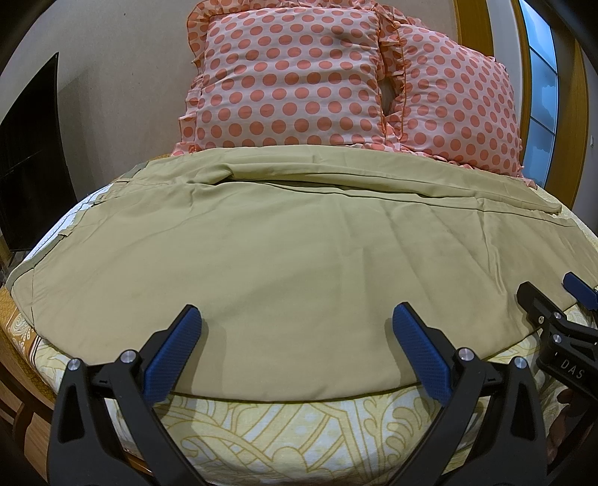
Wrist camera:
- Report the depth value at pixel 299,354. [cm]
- Depth: 9.9 centimeters.
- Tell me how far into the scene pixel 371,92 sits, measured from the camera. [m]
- Depth: 0.399 meters.
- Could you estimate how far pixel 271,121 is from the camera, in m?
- Around 0.403 meters.
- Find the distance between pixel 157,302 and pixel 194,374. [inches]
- I get 2.1 inches.
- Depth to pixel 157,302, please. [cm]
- Maybe 11.5 centimeters.
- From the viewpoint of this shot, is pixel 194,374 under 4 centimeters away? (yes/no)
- no
